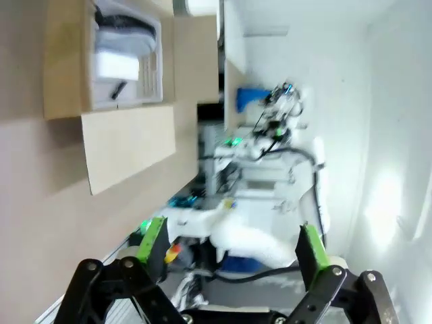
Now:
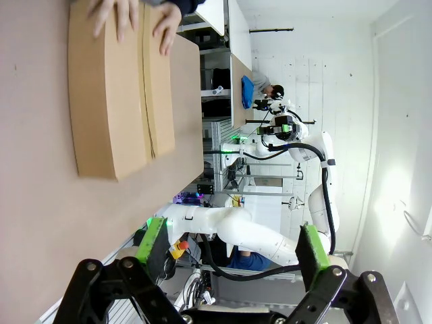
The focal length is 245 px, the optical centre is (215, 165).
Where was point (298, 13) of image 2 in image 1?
[292, 18]
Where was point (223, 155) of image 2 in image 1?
[216, 159]
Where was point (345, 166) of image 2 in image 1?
[336, 172]
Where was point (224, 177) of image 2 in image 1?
[217, 180]
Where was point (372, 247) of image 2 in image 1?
[362, 251]
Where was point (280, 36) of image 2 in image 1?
[274, 40]
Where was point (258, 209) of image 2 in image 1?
[250, 213]
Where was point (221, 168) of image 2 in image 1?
[213, 172]
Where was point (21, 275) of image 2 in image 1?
[19, 277]
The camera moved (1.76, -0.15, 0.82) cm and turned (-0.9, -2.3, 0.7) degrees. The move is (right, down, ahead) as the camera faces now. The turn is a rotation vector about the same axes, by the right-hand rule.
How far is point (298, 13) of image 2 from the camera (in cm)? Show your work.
Match in image 1: (292, 18)
Lens distortion: too large to triangulate
Depth ≈ 260.7 cm
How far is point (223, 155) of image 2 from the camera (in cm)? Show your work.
Match in image 1: (216, 159)
Lens distortion: small
Corrected for the turn = (216, 159) rotated by (0.9, 2.3, -0.7) degrees = (226, 155)
Parallax in x = 226 - 223 = 3 px, too small to triangulate
Depth ≈ 194.4 cm
